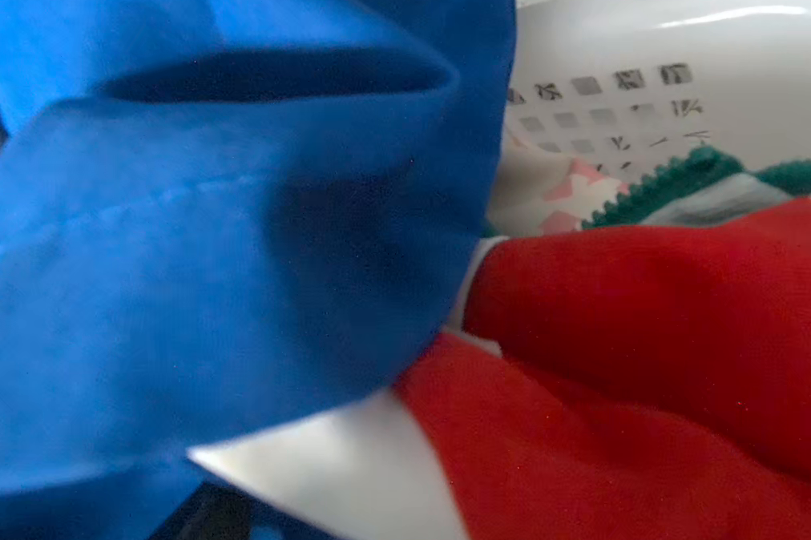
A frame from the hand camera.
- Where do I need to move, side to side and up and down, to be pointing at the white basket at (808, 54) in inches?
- right: 2.6 in; up: 2.5 in
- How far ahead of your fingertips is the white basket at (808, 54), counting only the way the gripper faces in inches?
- about 1.6 in
